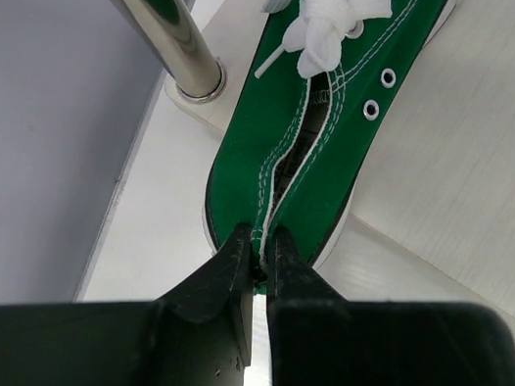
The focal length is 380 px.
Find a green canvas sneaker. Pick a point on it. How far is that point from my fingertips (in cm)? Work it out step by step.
Where the fingertips would meet: pixel (263, 231), depth ≈ 14.9 cm
Green canvas sneaker: pixel (313, 105), depth ≈ 15.0 cm
Forward = object depth - fingertip depth = 15.0 - 14.9 = 0.1 cm
Right of the fingertips ≈ 1.9 cm
Down from the fingertips ≈ -4.9 cm
Total distance = √(forward² + right² + down²) = √(0.1² + 1.9² + (-4.9)²) = 5.3 cm
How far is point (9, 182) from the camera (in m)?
0.239
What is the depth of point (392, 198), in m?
0.198
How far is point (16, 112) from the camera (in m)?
0.231
